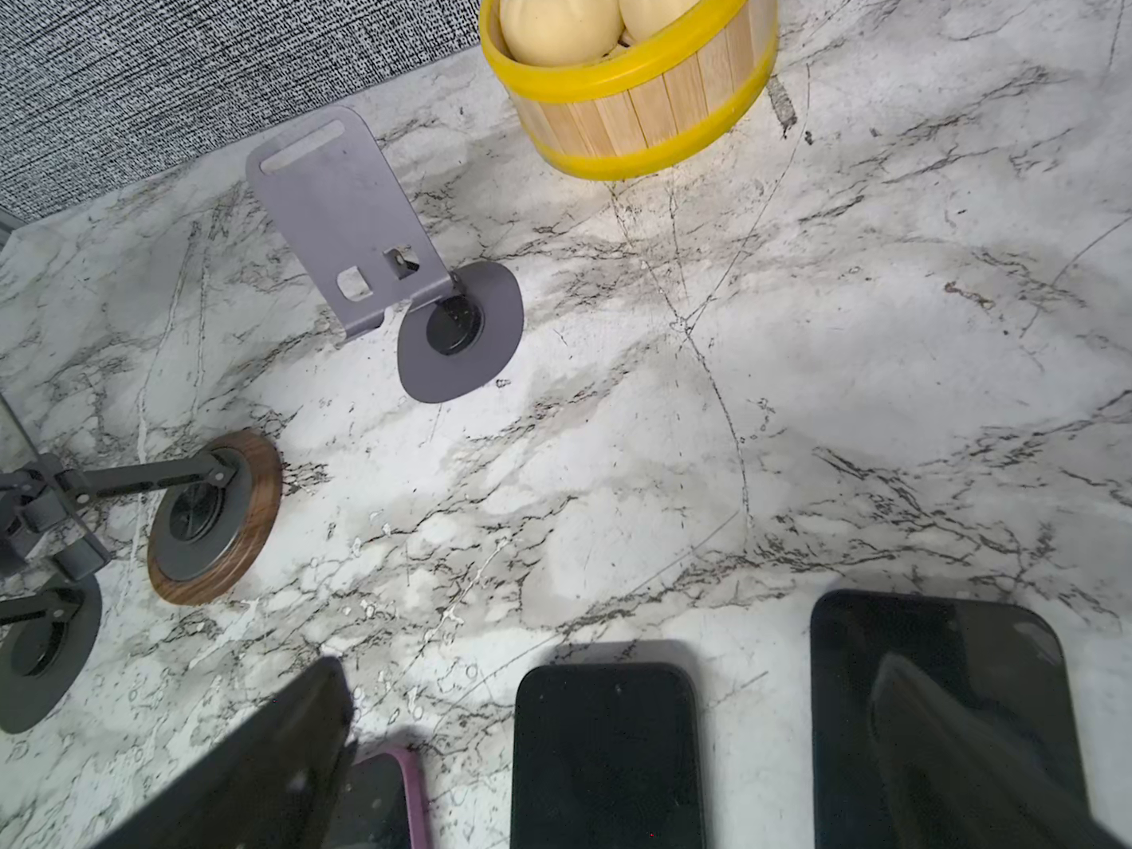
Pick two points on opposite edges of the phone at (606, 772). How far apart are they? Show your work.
Actual span ≈ 7.1 cm
Edge pixels: (512, 772), (699, 772)
Span in pixels = 699 - 512 = 187 px
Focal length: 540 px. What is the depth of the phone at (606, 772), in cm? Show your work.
Distance from the camera = focal length × actual span / span in pixels = 540 × 7.1 / 187 = 20.5 cm
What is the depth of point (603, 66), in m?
0.26
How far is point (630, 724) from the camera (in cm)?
19.5
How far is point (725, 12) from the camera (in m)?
0.25
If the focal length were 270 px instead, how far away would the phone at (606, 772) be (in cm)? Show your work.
Distance from the camera = focal length × actual span / span in pixels = 270 × 7.1 / 187 = 10.3 cm
